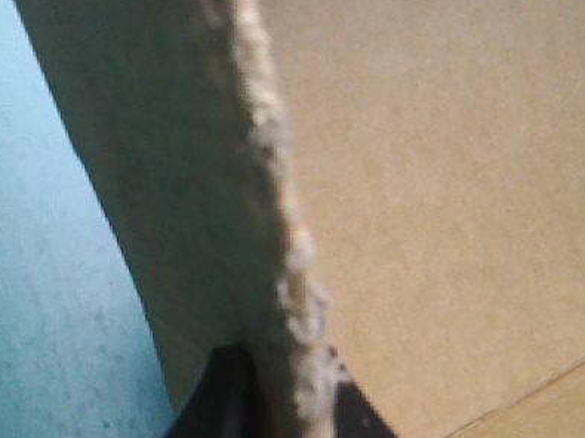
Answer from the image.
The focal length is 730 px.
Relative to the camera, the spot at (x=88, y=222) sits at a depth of 0.317 m.
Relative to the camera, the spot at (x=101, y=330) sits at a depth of 0.296 m.
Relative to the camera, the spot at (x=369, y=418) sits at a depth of 0.091 m.
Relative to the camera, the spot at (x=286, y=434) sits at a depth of 0.096 m.
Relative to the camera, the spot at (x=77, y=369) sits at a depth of 0.288 m.
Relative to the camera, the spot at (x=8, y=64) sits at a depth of 0.348 m.
